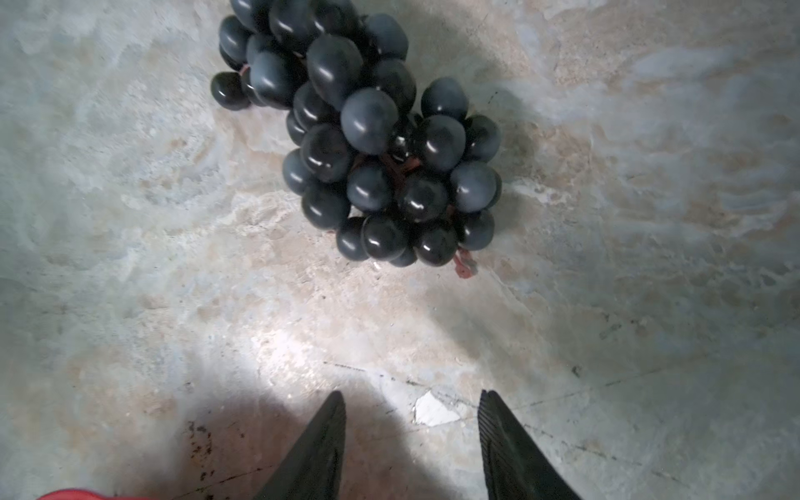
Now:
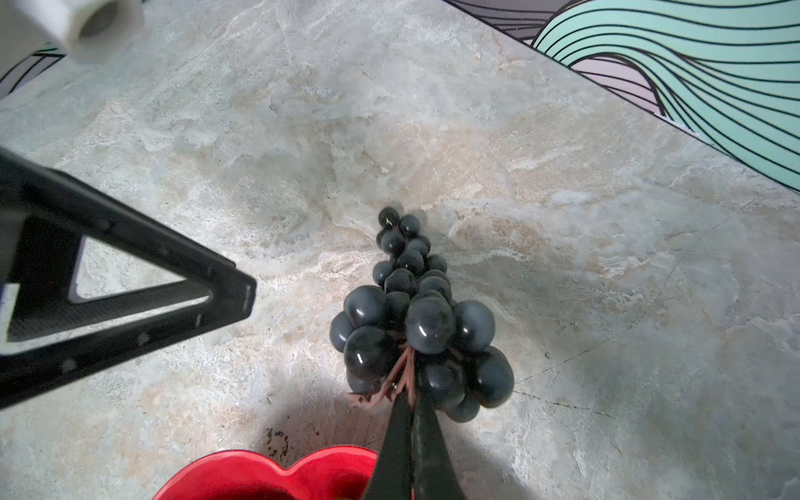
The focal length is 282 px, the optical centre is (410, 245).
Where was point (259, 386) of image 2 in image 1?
[176, 371]
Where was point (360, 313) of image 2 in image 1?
moved
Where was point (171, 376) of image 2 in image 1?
[91, 349]
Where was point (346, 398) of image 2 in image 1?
[273, 396]
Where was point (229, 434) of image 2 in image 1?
[152, 422]
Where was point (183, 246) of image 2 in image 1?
moved
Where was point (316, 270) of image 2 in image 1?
[230, 220]
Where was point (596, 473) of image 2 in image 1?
out of view
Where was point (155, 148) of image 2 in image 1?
[32, 48]
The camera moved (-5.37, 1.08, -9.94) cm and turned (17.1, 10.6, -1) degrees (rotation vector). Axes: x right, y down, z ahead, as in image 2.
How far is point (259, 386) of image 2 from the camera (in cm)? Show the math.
In image 1: (176, 371)
Lens distortion: small, but non-square pixels can throw off triangulation
Estimated depth ≈ 21.1 cm
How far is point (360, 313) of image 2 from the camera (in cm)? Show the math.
In image 1: it moved, so can't triangulate
Estimated depth ≈ 11.4 cm
